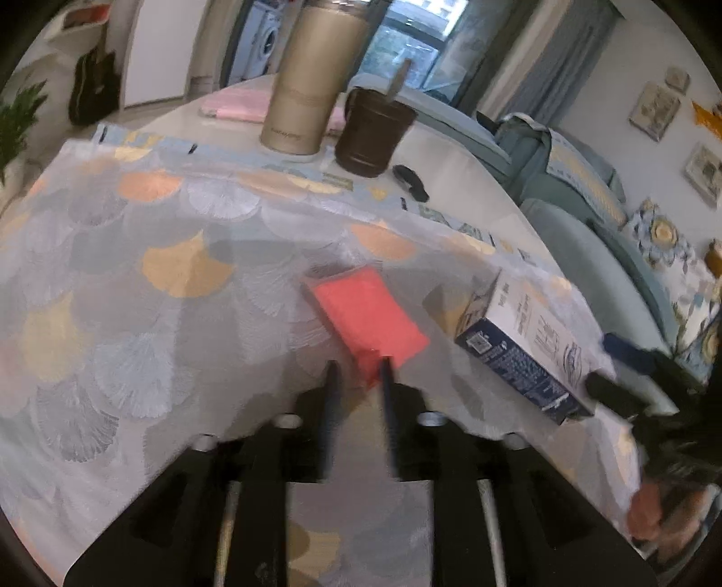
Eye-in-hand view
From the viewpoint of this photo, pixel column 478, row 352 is 16.8 cm away.
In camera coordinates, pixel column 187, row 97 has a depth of 120.8 cm.
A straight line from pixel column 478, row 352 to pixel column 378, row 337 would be 7.7 cm long.
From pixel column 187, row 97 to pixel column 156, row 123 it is 173.0 cm.
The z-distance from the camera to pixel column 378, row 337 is 13.6 cm.
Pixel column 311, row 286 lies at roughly 16.0 cm from the camera.
